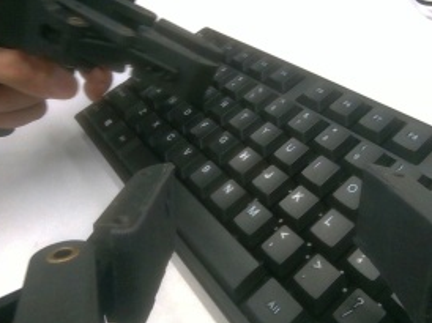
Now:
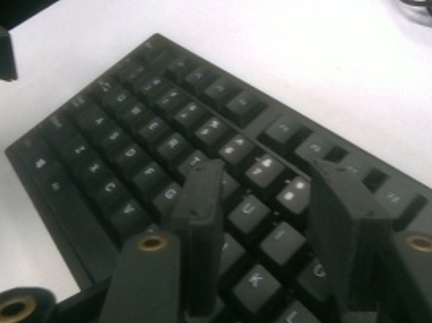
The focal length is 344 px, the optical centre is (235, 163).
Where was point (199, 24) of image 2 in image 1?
[240, 23]
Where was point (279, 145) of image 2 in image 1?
[316, 103]
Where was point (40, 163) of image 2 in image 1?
[108, 122]
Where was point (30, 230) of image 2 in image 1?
[96, 178]
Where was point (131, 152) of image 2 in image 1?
[188, 111]
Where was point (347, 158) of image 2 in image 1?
[372, 110]
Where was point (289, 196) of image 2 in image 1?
[324, 138]
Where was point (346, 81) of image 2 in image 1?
[370, 64]
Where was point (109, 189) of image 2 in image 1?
[170, 139]
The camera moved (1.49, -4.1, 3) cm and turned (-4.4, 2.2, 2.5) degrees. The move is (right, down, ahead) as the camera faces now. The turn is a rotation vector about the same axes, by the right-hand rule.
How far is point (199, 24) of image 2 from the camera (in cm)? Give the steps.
In image 1: (240, 23)
Lens distortion: small
Corrected for the turn = (240, 23) rotated by (4.4, -2.2, -2.5) degrees = (220, -9)
Parallax in y = -9 - 24 = -33 px
Pixels from centre = -9 - 163 = -172 px
Depth = (focal length × move down - pixels from centre × move ahead) / parallax = (344 × (-4.1) - (-172) × 3) / (-33) = (-1410.4 - (-516)) / (-33) = -894.4 / (-33) = 27.1 cm
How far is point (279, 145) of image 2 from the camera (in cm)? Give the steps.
In image 1: (316, 103)
Lens distortion: small
Corrected for the turn = (316, 103) rotated by (4.4, -2.2, -2.5) degrees = (300, 73)
Parallax in y = 73 - 145 = -72 px
Pixels from centre = 73 - 163 = -90 px
Depth = (focal length × move down - pixels from centre × move ahead) / parallax = (344 × (-4.1) - (-90) × 3) / (-72) = (-1410.4 - (-270)) / (-72) = -1140.4 / (-72) = 15.8 cm
